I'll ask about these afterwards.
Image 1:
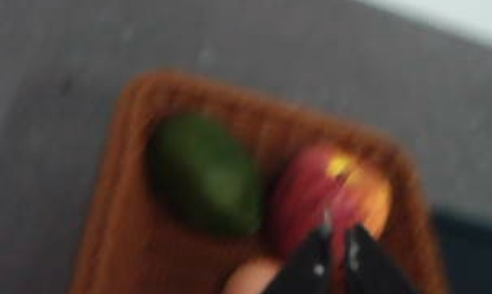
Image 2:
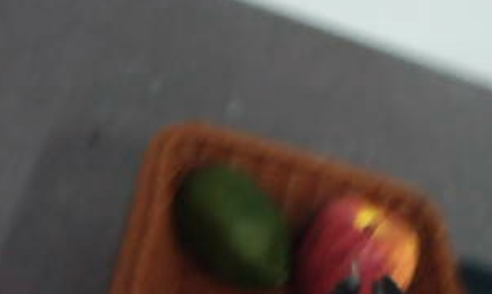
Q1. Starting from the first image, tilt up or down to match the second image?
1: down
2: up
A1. 2

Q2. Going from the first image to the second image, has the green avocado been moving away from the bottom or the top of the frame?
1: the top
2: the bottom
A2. 1

